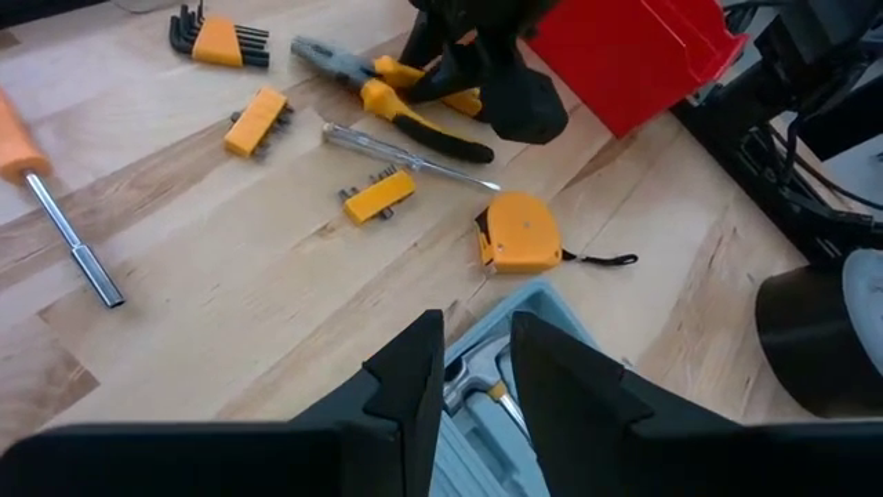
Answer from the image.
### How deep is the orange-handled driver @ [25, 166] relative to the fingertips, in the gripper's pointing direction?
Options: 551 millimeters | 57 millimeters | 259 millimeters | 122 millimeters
122 millimeters

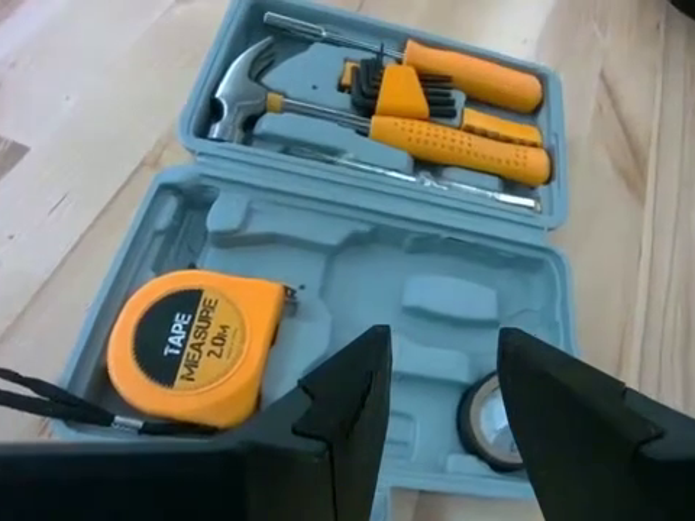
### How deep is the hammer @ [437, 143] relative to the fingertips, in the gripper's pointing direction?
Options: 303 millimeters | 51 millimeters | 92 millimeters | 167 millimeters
167 millimeters

